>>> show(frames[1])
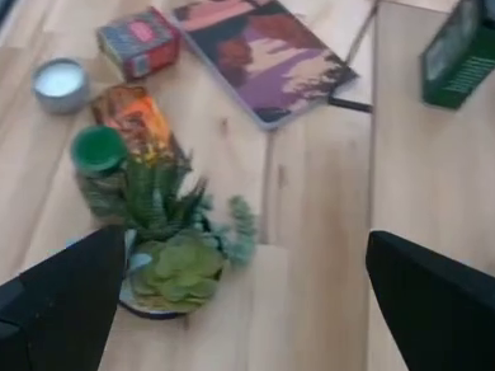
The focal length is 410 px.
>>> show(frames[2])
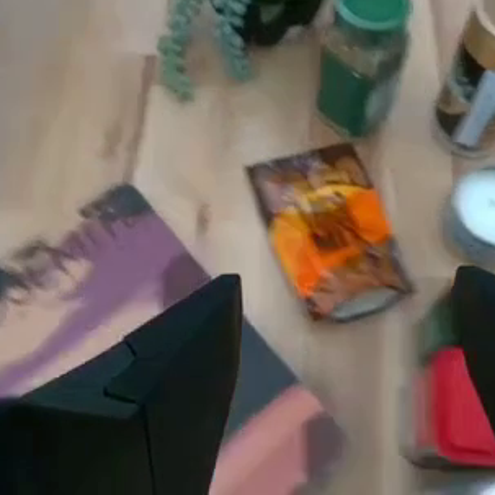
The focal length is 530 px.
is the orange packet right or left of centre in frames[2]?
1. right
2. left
1
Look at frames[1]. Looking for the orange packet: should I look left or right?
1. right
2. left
2
